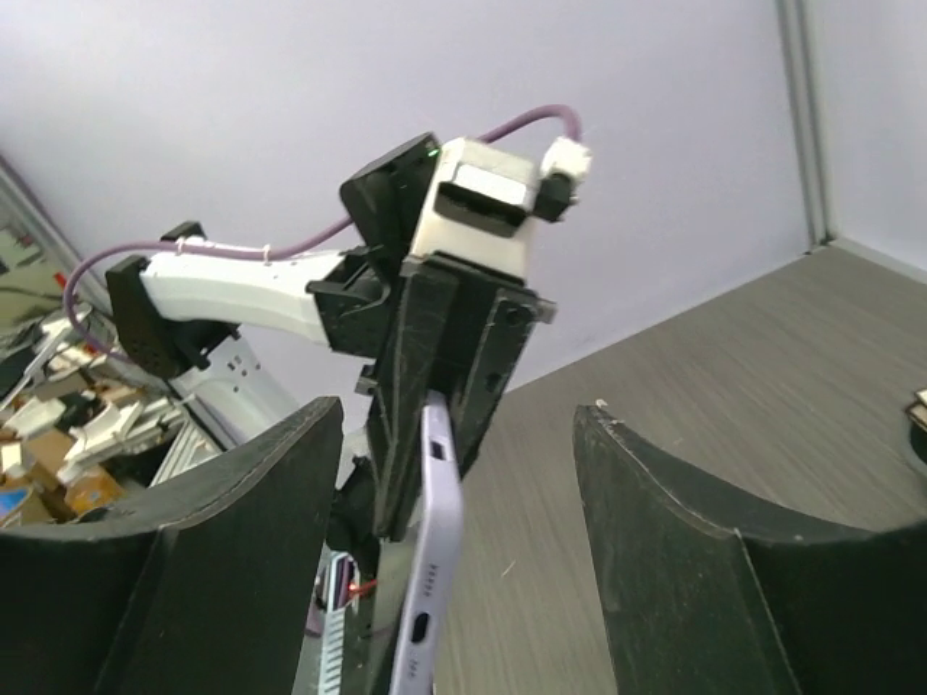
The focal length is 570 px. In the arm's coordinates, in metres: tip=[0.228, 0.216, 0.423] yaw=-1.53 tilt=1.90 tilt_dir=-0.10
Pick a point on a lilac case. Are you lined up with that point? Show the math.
Lilac case: pixel (442, 495)
Going straight down, the gripper lands: below the image
Gap right in the image: about -0.020 m
Gap up in the image: about 0.015 m
Image right, in the arm's axes = (cos(yaw), sin(yaw)) = (cos(-1.53), sin(-1.53)) = (0.041, -0.999)
Image up, in the arm's axes = (-sin(yaw), cos(yaw)) = (0.999, 0.041)
Move = gap right * image right + gap up * image up = -0.020 * (0.041, -0.999) + 0.015 * (0.999, 0.041) = (0.014, 0.021) m
Goal = tip + move = (0.228, 0.216) + (0.014, 0.021) = (0.242, 0.237) m
Distance to move = sqrt(0.014^2 + 0.021^2) = 0.025 m
Lined up (within 0.02 m)? 0.025 >= 0.02, so no
